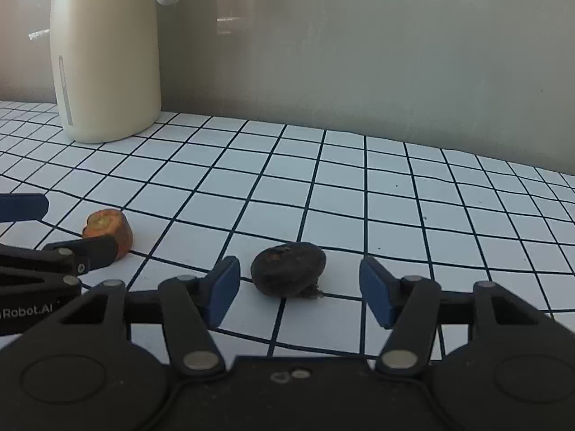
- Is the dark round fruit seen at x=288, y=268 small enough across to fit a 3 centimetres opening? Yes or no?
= no
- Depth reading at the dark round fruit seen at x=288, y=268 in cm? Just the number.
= 17.8
